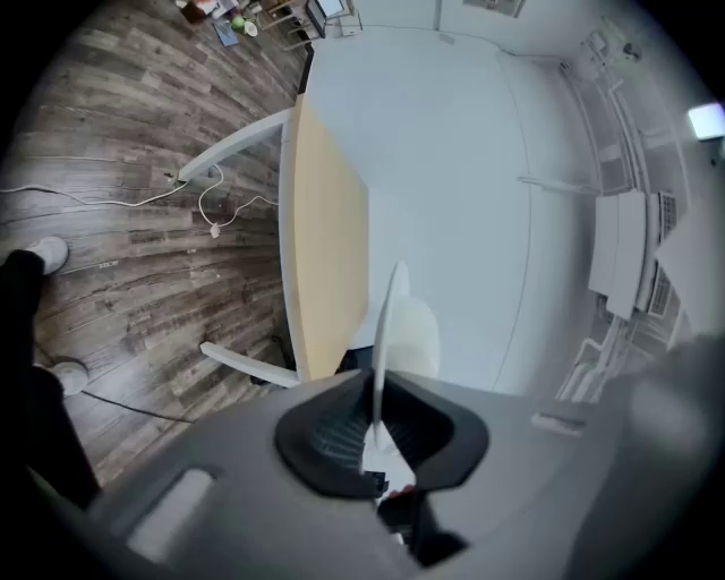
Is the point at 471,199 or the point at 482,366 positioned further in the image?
the point at 482,366

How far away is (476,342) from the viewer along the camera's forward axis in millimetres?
1420

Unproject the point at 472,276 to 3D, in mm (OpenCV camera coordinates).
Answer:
(897, -98, 1297)

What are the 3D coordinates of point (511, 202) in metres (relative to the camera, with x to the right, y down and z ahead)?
(1.222, -0.727, 1.086)

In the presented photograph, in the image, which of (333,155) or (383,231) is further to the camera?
(383,231)

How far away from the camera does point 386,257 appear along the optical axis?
1.381 meters

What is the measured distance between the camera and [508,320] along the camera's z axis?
1316 mm

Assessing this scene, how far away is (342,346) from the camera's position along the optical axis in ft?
2.746

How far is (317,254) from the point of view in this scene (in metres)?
0.562

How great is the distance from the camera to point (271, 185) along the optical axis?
4.009 ft

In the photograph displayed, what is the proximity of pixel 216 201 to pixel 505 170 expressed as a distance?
2.190 m

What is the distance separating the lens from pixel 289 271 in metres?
0.454

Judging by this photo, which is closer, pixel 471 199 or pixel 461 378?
pixel 471 199

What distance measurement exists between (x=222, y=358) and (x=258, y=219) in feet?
3.385

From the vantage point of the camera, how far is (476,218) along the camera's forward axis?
3.883ft

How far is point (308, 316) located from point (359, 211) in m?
0.801

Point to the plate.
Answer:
(386,327)

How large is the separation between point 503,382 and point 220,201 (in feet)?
9.959
